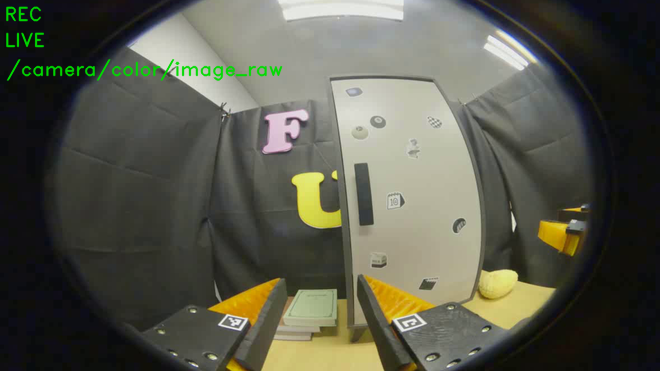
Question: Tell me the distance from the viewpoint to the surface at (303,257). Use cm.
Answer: Roughly 83.0 centimetres from the viewpoint.

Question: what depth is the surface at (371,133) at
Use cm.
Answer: About 44.1 centimetres from the camera.

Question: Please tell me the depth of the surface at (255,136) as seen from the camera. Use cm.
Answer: Maybe 106.4 centimetres.

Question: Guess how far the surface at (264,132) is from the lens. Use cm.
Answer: It's roughly 108.1 centimetres from the lens.

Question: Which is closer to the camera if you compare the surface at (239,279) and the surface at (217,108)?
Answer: the surface at (239,279)

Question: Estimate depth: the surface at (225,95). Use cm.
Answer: Maybe 170.9 centimetres.

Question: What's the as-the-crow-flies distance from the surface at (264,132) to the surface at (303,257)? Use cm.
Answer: The distance is about 90.4 centimetres.

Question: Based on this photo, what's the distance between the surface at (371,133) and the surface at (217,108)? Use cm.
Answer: Roughly 126.5 centimetres.

